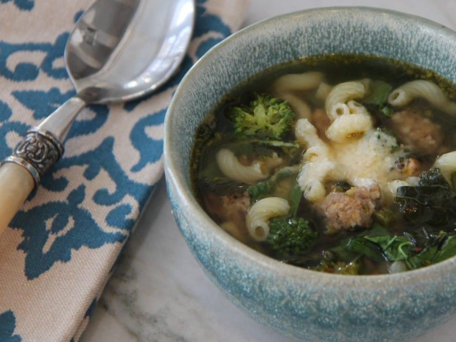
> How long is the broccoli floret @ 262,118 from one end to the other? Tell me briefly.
Around 0.024 meters long.
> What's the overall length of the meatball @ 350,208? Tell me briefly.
It's about 0.021 meters long.
